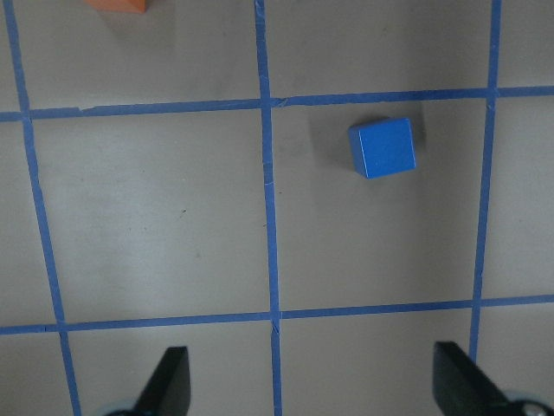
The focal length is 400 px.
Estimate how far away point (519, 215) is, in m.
0.453
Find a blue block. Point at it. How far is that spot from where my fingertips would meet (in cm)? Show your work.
Where the fingertips would meet: pixel (308, 353), depth ≈ 16.0 cm
Blue block: pixel (382, 146), depth ≈ 38.0 cm
Forward = object depth − fingertip depth = 38.0 − 16.0 = 22.0 cm
Right of the fingertips ≈ 8.6 cm
Down from the fingertips ≈ -11.5 cm
Total distance = √(forward² + right² + down²) = √(22.0² + 8.6² + (-11.5)²) = 26.3 cm
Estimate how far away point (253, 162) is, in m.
0.429
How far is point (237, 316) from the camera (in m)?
0.467
